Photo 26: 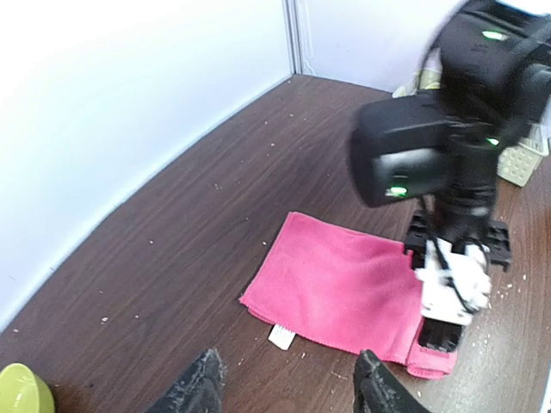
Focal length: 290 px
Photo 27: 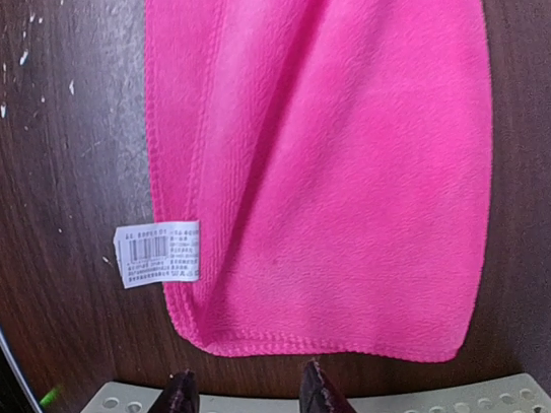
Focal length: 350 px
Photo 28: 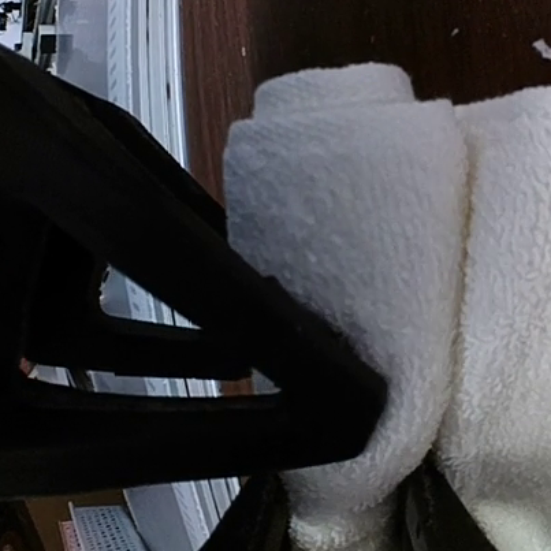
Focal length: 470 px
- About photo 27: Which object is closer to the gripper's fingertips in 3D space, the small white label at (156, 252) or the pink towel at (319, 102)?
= small white label
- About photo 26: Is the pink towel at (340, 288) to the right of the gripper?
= yes
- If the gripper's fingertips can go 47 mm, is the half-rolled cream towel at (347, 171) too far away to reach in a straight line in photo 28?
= yes
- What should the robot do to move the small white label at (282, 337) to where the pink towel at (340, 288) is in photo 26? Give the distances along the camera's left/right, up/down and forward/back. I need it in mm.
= right 69, up 51 and forward 25
